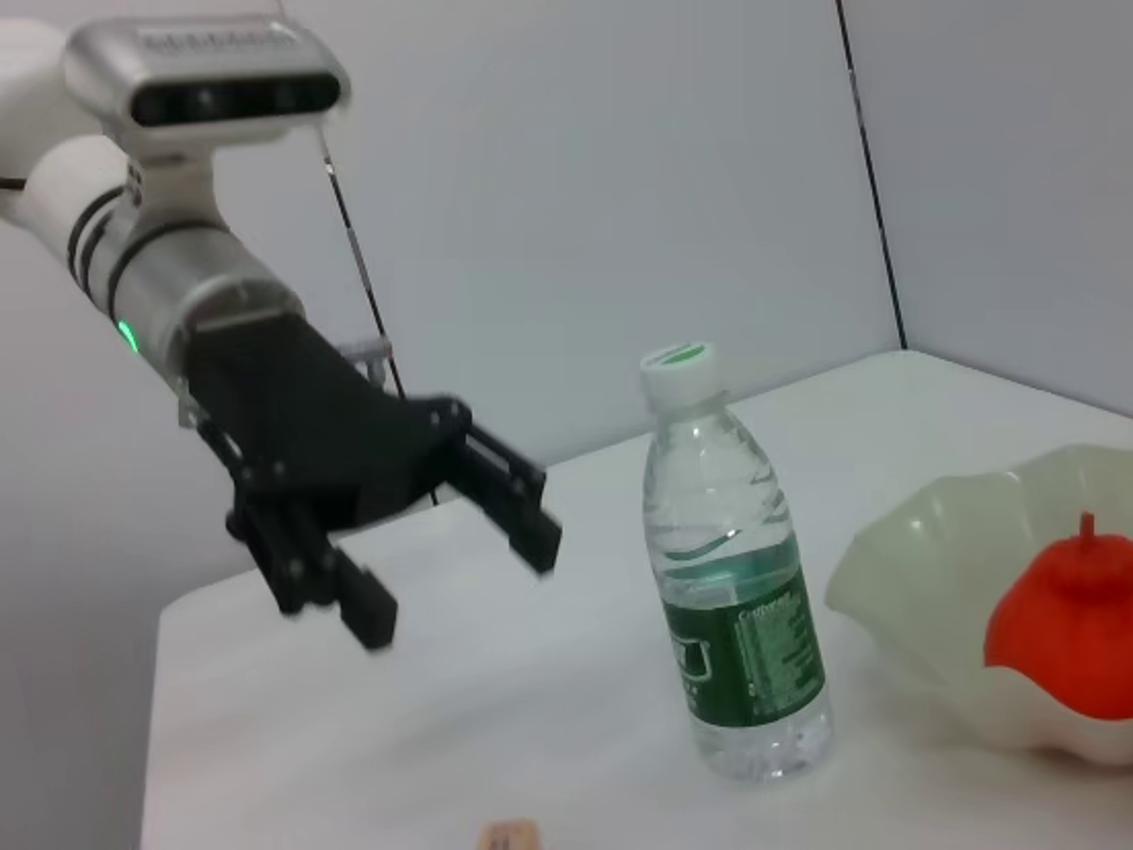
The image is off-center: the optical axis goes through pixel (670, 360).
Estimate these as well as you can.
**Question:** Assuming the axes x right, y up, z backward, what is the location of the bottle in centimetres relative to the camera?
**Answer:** (2.3, -8.8, -48.3)

